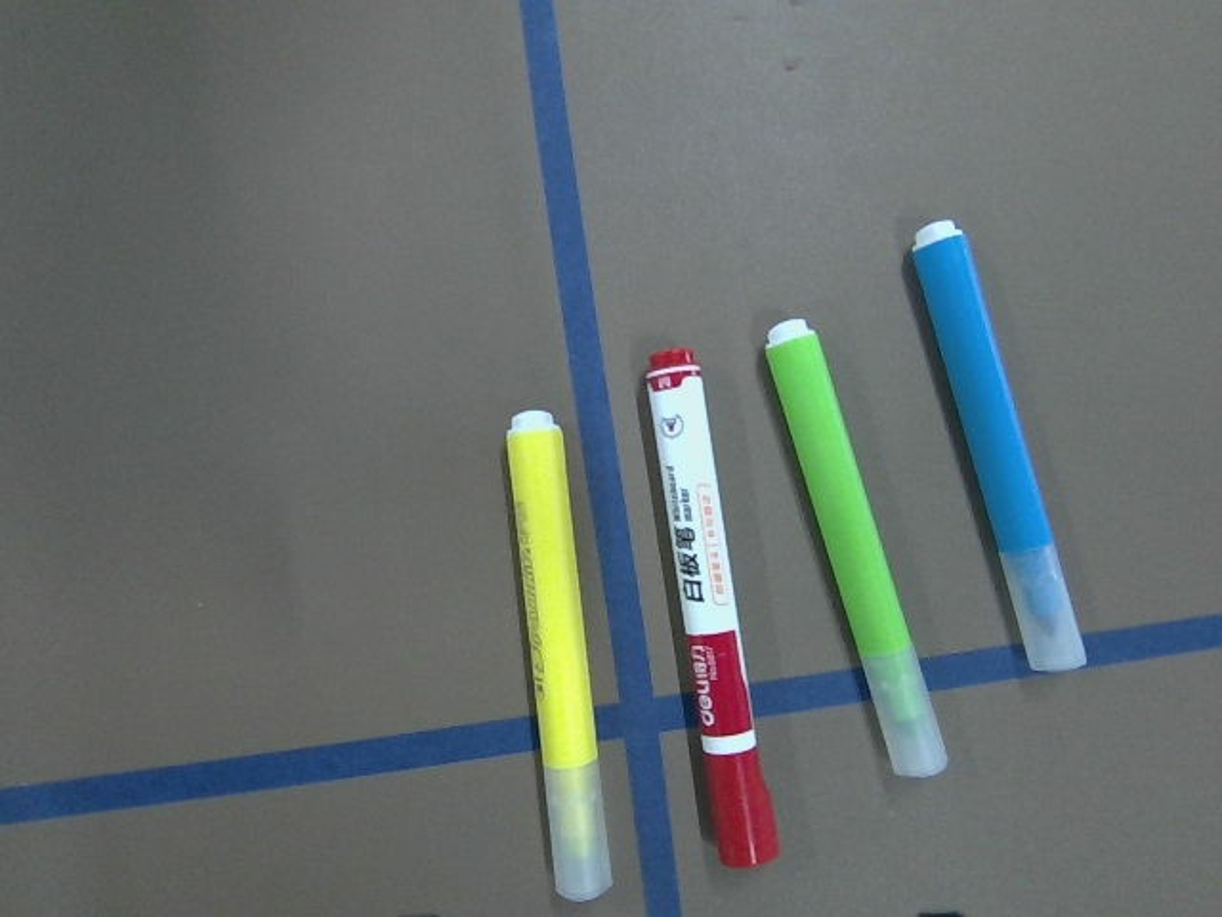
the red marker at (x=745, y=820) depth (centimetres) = 24.3
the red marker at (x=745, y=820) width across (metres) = 0.014
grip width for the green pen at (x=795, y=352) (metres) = 0.014
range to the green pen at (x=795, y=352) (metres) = 0.252
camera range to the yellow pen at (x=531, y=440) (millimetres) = 246
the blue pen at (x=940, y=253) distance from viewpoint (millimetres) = 256
